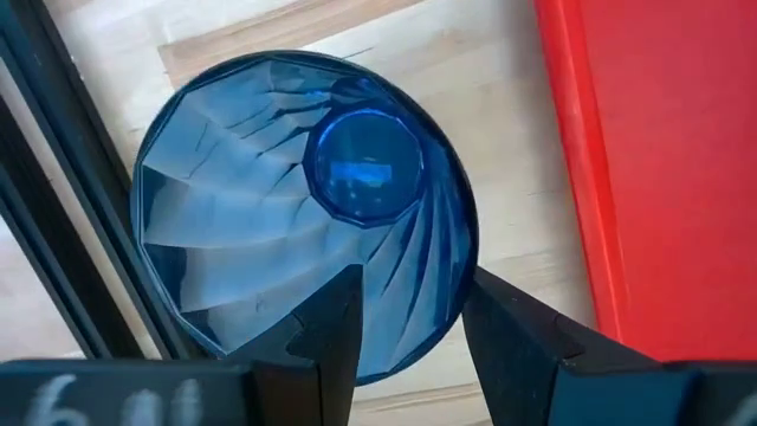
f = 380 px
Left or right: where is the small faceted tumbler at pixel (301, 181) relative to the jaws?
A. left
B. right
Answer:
A.
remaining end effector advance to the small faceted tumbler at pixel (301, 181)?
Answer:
0.6in
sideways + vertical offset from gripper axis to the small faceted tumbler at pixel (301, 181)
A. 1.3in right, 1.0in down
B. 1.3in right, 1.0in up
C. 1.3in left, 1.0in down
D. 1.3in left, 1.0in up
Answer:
D.
